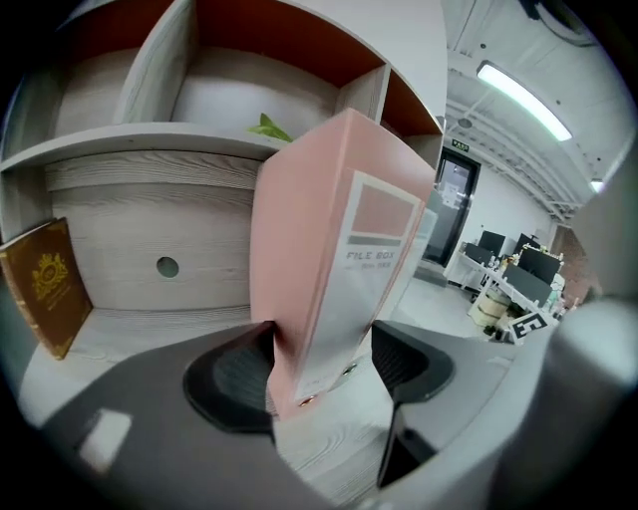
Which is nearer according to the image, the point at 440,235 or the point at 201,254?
the point at 201,254

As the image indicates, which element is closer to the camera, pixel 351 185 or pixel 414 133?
pixel 351 185

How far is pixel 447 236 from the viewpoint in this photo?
8.597ft

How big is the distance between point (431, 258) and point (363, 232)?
12.284 ft

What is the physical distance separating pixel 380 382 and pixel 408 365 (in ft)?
0.973

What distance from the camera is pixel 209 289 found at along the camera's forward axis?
28.4cm

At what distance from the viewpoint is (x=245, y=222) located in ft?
0.889

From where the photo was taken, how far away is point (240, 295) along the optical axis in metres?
0.330

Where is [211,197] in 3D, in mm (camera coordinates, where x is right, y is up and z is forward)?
(-188, 96, 220)

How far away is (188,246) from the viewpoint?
23.1 cm

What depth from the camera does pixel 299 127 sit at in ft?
0.785

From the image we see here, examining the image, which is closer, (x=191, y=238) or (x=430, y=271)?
(x=191, y=238)

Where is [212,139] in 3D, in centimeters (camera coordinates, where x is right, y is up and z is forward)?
(-10.8, 11.4, 11.1)

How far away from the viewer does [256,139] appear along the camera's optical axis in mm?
123

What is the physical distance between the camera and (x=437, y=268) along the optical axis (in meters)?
2.790

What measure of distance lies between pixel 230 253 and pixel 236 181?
0.141 m

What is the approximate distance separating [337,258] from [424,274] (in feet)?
10.892
